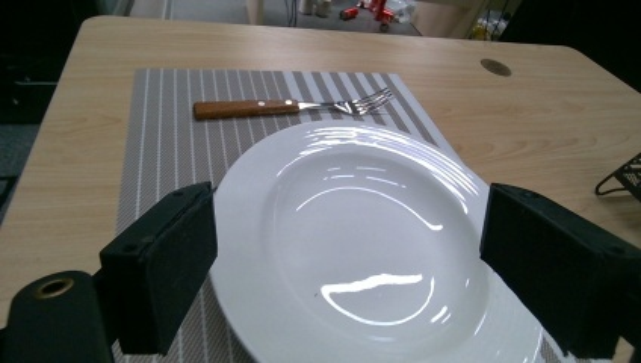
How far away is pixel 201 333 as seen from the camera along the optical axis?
0.18m

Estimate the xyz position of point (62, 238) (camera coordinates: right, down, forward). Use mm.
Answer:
(-161, 36, 204)

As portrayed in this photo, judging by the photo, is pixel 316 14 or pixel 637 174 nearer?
pixel 637 174

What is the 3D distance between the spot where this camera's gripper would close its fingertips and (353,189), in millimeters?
152

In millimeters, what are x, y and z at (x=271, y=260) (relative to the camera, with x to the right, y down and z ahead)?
(-29, 49, 199)

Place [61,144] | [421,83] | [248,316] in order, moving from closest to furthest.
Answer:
[248,316], [61,144], [421,83]

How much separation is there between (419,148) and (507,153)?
14.3cm

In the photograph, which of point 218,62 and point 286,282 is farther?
point 218,62

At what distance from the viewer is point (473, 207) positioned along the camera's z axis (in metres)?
0.24

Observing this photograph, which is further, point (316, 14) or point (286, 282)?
point (316, 14)

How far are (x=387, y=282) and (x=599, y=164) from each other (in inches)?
12.94

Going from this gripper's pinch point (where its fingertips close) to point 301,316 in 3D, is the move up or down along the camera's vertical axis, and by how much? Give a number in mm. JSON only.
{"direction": "down", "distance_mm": 67}

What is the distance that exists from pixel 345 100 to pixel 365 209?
0.15 m

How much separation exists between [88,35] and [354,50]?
1.035ft

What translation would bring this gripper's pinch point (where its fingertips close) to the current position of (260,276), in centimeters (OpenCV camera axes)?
(-4.3, 4.7, 7.1)

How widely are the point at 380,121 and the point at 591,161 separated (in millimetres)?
256

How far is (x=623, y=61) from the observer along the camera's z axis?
3.757 ft

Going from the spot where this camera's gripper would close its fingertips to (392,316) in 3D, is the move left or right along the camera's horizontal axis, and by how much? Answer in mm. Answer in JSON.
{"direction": "right", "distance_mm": 35}

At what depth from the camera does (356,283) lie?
0.706 feet

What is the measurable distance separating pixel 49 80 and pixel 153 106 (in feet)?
4.29

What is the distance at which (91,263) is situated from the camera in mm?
197

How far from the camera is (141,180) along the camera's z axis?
9.57 inches

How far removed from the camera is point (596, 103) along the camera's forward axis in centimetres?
48.0

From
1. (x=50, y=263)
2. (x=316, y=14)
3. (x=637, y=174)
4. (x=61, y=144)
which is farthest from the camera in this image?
(x=316, y=14)

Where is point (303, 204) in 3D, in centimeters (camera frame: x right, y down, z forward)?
(-1.2, 1.8, 24.4)

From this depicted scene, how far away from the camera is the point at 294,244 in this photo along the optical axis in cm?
22.3

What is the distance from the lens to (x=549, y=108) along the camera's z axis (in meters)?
0.44
